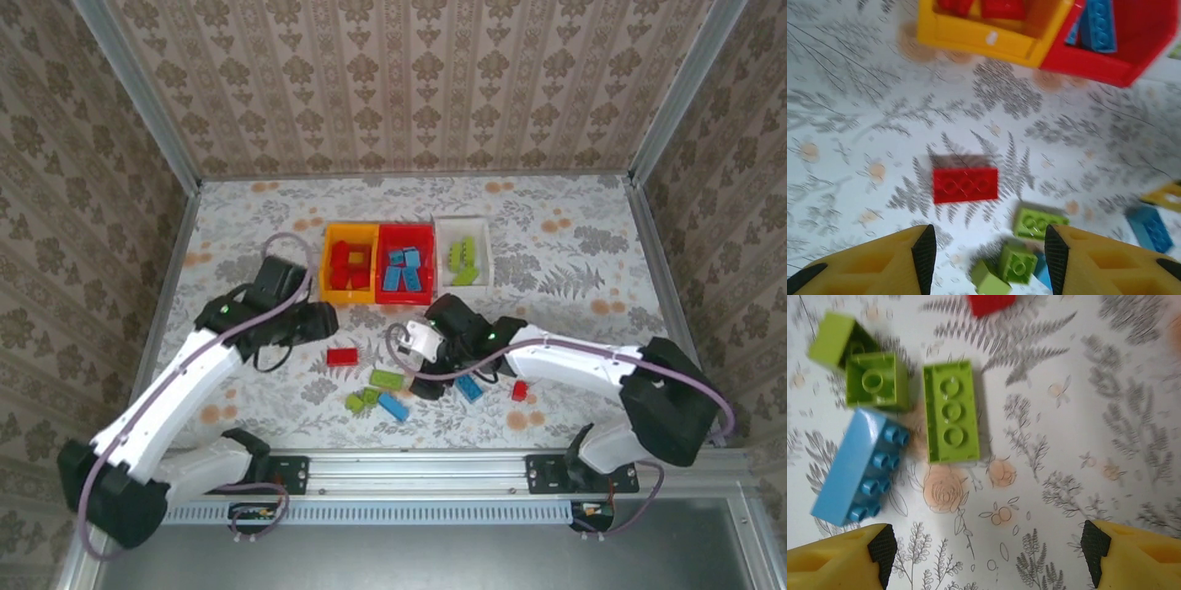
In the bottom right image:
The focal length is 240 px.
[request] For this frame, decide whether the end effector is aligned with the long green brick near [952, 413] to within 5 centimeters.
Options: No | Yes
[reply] Yes
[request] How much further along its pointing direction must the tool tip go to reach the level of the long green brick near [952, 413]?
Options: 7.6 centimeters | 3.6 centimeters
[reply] 7.6 centimeters
